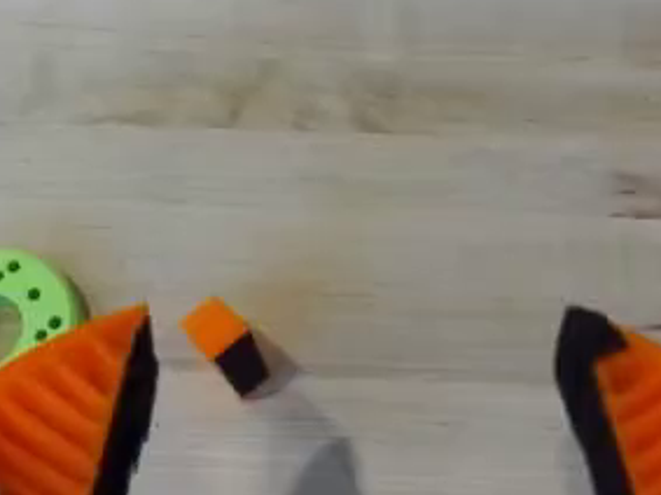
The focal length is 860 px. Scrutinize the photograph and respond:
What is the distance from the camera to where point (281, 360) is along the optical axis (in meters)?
0.425

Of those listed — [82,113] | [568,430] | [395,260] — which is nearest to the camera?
[568,430]

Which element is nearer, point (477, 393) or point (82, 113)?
point (477, 393)

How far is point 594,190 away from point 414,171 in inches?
3.76

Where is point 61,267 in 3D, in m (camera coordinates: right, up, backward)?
(-0.140, -0.011, -0.448)

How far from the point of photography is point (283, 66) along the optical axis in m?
0.487

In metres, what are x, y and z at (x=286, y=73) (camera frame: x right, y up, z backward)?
(-0.025, 0.097, -0.486)

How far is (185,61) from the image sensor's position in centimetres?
49.1

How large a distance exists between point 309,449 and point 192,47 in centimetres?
23.8

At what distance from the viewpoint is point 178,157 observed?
1.537 ft

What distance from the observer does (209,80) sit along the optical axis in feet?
1.594

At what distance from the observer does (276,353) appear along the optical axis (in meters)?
0.426

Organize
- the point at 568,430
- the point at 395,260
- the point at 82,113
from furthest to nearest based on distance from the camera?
the point at 82,113 > the point at 395,260 > the point at 568,430

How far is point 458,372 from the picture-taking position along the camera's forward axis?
419 mm

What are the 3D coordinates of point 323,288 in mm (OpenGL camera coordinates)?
(-4, -21, -438)

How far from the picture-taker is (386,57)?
0.487m

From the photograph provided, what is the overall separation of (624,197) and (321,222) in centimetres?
16.1

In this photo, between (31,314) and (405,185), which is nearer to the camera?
(31,314)

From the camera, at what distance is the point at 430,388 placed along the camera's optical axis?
1.367 ft

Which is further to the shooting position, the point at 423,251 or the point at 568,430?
the point at 423,251

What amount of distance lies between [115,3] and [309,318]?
22.5cm

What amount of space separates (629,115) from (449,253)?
0.422ft

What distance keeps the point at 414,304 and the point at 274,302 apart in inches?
2.81
